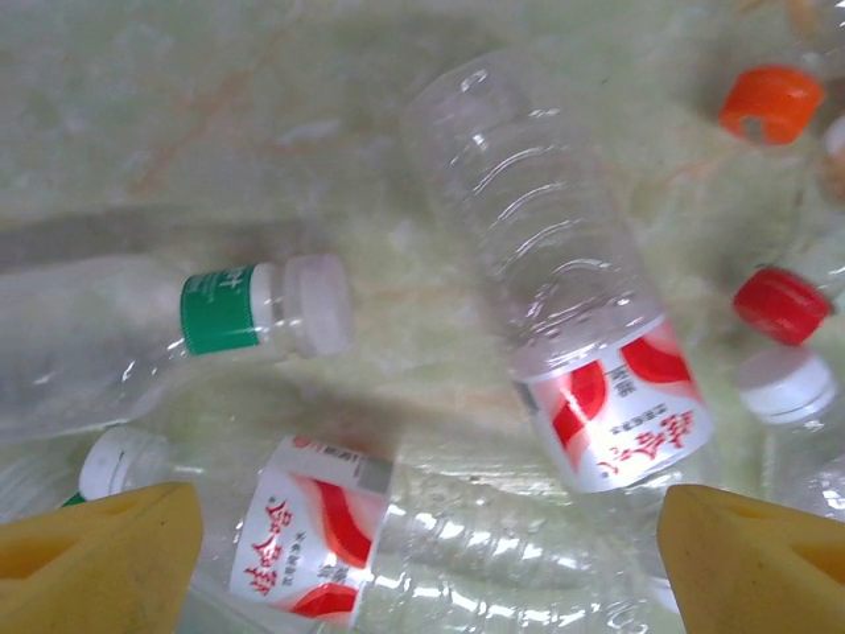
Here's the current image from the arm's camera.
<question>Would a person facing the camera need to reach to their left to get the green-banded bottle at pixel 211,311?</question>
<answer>No</answer>
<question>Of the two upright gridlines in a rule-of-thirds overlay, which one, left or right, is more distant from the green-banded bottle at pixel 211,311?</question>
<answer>Right</answer>
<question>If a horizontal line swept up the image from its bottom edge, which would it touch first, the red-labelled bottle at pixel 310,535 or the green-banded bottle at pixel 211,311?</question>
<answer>The red-labelled bottle</answer>
